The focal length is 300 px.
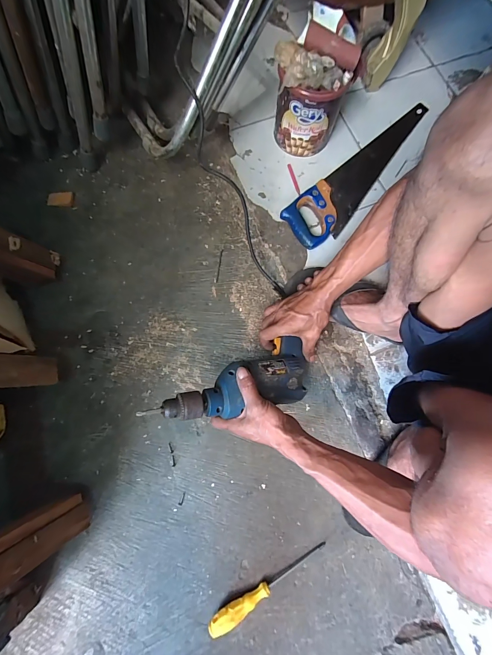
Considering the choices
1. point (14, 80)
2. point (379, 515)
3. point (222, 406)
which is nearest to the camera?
point (379, 515)

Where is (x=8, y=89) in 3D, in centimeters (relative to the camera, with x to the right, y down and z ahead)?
(-41.0, -41.0, 51.9)

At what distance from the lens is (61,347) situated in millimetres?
580

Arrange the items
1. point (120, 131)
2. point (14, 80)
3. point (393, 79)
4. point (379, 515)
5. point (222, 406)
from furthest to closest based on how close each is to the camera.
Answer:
point (393, 79) > point (120, 131) > point (14, 80) > point (222, 406) > point (379, 515)

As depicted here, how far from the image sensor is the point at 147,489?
0.541 meters

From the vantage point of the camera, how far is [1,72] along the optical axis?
0.497 metres

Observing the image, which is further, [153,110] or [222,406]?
[153,110]

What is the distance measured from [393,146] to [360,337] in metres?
0.468

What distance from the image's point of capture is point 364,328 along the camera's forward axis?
1.859 ft

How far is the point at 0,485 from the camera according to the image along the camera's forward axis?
1.740 ft

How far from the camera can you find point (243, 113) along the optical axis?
71.3 cm

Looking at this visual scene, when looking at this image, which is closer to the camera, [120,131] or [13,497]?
[13,497]

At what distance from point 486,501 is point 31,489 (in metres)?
0.653

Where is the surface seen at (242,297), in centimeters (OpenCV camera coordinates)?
(-0.8, -6.3, 62.2)

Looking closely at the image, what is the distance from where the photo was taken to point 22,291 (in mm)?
573

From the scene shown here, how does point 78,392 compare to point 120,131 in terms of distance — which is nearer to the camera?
point 78,392

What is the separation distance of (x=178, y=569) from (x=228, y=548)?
0.296ft

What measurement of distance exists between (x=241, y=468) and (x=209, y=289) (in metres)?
0.352

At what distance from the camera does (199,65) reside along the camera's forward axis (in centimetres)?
73.3

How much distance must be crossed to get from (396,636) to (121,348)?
2.266ft

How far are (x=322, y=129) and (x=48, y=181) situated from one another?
594 mm

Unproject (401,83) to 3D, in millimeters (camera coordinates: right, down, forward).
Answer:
(392, -616, 760)

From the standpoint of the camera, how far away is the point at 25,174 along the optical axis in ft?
2.154
